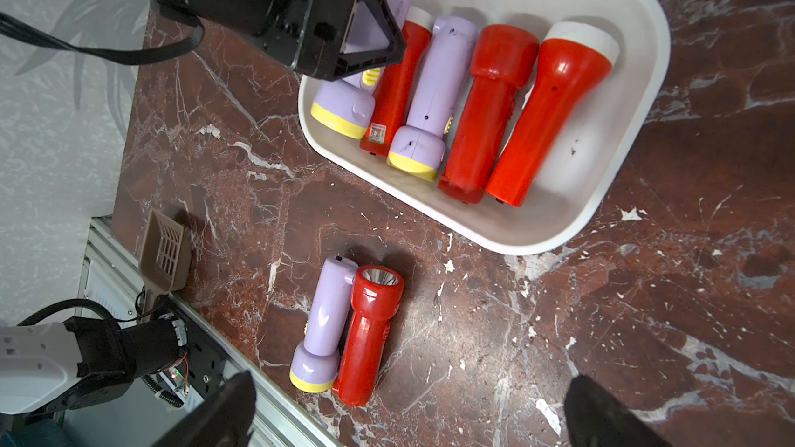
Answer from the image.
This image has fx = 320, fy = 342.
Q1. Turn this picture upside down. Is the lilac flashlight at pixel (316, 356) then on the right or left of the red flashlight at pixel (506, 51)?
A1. Right.

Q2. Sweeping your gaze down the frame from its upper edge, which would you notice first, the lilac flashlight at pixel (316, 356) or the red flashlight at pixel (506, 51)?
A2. The red flashlight.

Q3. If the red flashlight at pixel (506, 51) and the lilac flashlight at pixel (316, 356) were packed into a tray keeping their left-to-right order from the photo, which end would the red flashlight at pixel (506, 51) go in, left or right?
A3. Right.

